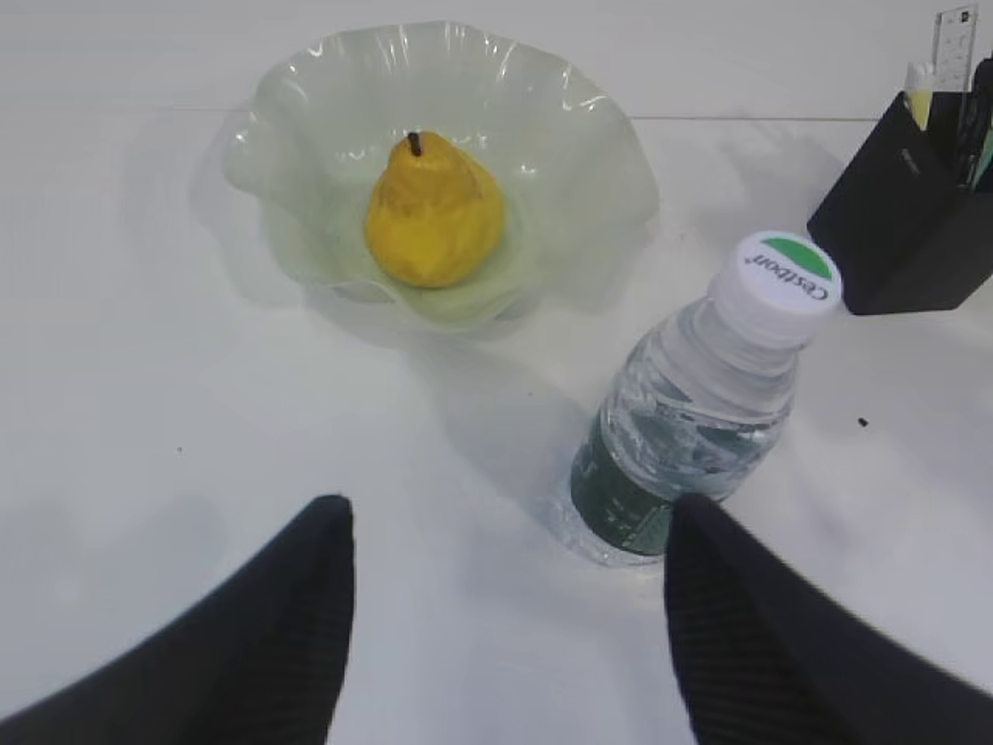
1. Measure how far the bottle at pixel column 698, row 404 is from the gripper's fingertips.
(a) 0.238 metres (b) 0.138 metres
(b) 0.138 metres
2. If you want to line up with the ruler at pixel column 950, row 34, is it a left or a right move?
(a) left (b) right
(b) right
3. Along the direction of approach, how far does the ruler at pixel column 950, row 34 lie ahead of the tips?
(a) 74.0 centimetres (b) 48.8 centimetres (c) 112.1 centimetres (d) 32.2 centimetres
(d) 32.2 centimetres
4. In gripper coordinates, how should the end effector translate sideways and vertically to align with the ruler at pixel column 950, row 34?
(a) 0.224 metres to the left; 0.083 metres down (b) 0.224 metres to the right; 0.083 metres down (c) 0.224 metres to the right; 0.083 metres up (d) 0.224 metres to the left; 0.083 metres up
(c) 0.224 metres to the right; 0.083 metres up
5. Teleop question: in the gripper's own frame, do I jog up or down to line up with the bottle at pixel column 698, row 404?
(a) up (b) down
(b) down
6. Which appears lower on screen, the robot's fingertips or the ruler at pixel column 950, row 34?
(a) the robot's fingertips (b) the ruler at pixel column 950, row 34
(a) the robot's fingertips
